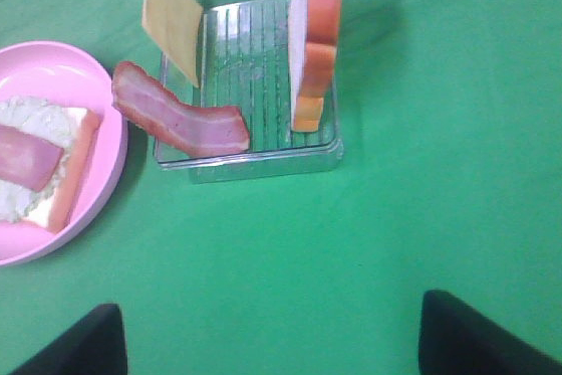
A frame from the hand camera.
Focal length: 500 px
TCP lateral offset to the reddish-pink bacon strip at x=202, y=132 = left: 0.041 m
lens-to-reddish-pink bacon strip at x=202, y=132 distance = 0.380 m
